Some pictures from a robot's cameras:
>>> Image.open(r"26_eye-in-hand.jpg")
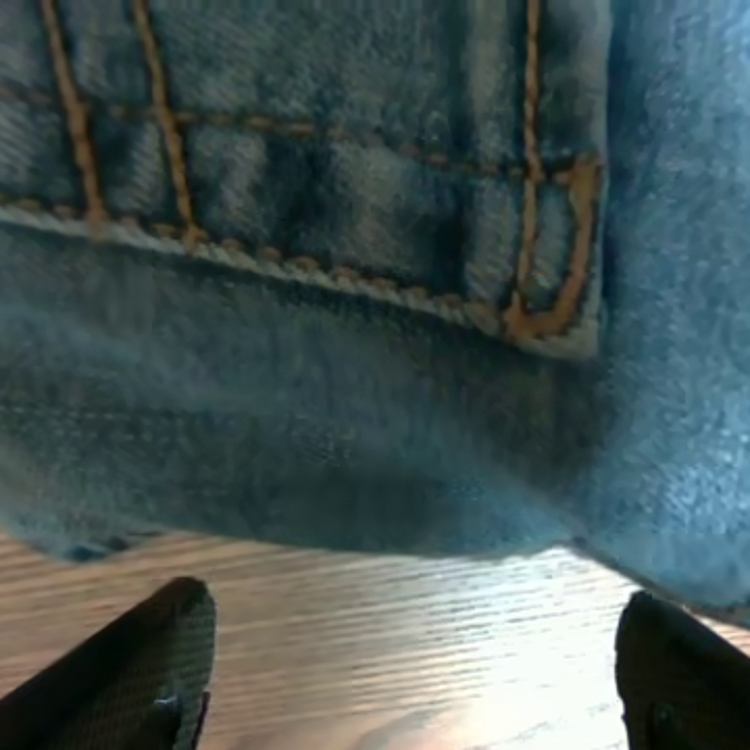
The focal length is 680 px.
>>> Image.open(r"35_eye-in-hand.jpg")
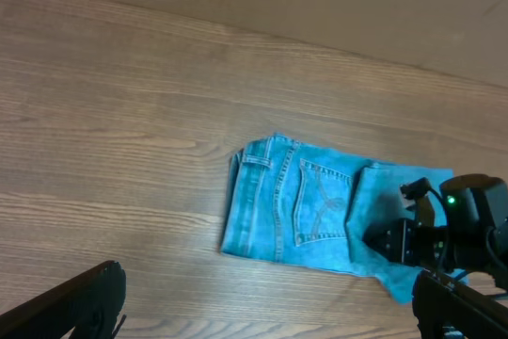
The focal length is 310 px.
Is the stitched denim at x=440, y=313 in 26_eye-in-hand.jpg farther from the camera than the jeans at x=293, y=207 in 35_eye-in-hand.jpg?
nope
